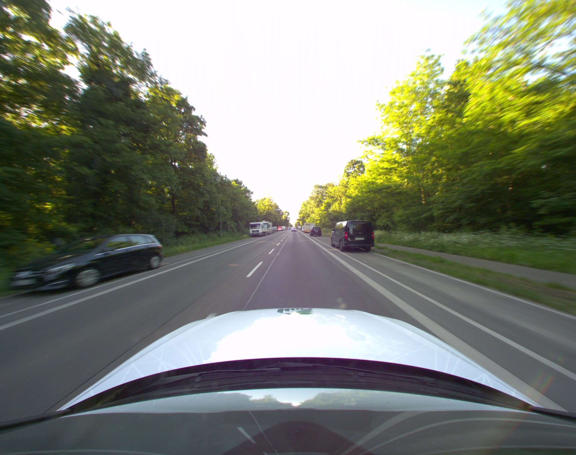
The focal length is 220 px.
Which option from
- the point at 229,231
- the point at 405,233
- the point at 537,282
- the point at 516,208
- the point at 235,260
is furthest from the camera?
the point at 229,231

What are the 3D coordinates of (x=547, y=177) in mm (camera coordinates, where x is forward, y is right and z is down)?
(10961, 12973, -2467)

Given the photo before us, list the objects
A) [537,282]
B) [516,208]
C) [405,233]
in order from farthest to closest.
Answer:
[405,233] > [516,208] > [537,282]

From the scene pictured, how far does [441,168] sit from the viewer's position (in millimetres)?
18868

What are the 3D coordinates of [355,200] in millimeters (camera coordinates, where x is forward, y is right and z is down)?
(31337, 9268, -3649)

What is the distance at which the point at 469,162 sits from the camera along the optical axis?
13.0 m

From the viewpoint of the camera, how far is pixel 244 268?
8282 millimetres

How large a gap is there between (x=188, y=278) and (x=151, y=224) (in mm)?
16041

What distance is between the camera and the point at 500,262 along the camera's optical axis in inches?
354

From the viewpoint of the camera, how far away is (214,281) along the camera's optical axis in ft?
20.7

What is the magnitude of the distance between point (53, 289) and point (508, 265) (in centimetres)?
1545

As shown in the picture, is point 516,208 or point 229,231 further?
point 229,231

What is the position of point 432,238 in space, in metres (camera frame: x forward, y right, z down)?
(14.33, 9.31, 0.80)

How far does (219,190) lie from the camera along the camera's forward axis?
3919cm

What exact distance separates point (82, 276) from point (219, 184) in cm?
3272

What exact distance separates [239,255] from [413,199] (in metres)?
16.0

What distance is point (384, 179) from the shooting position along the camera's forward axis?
79.0ft

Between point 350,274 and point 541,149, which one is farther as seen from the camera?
point 541,149

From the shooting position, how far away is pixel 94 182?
14.1 metres

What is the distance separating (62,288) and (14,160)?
321 inches

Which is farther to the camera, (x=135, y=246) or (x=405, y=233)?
(x=405, y=233)

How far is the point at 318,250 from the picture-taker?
1433cm

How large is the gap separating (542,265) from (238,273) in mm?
10634
